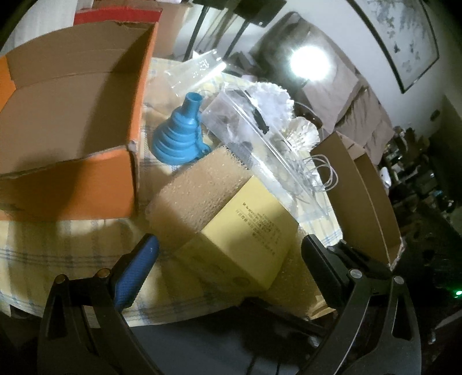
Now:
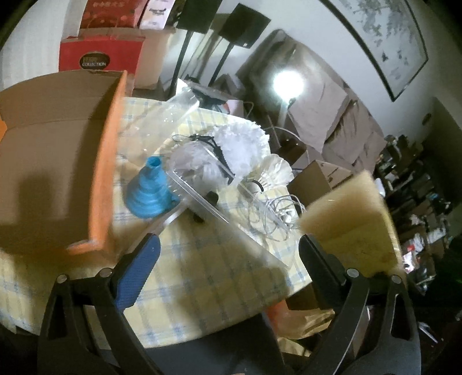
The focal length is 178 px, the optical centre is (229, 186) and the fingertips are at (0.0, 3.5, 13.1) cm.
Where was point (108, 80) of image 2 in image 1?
[136, 32]
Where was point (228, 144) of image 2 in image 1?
[260, 99]
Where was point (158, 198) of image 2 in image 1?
[192, 140]
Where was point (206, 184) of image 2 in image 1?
[240, 133]
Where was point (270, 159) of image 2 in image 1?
[298, 122]
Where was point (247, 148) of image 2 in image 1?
[276, 107]
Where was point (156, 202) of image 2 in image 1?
[189, 145]
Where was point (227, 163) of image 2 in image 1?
[261, 115]
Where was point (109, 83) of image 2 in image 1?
[136, 35]
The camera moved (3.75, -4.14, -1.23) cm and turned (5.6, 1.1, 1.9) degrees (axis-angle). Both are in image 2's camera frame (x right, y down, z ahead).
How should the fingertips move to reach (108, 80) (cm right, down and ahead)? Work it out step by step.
Match in image 1: (136, 32)
Lens distortion: too large to triangulate
Estimated depth ≈ 18.3 cm
Right of the camera ≈ -18.1 cm
Down from the camera ≈ -15.8 cm
Offset = (right, down, depth) - fingertips = (-18.1, -15.8, 18.3) - (0.0, 3.5, 13.1) = (-18.1, -19.3, 5.2) cm
Between the fingers? no
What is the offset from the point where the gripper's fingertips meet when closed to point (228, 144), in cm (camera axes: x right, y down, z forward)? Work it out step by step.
Match in image 1: (260, 99)
Lens distortion: too large to triangulate
Estimated depth ≈ 25.3 cm
Right of the camera = (x - centre x) · depth / focal length = (228 - 229) · 25.3 / 178 = -0.1 cm
Down from the camera = (y - centre y) · depth / focal length = (144 - 186) · 25.3 / 178 = -6.0 cm
Offset = (right, down, depth) - fingertips = (-0.1, -6.0, 25.3) - (0.0, 3.5, 13.1) = (-0.1, -9.5, 12.2) cm
Between the fingers? no
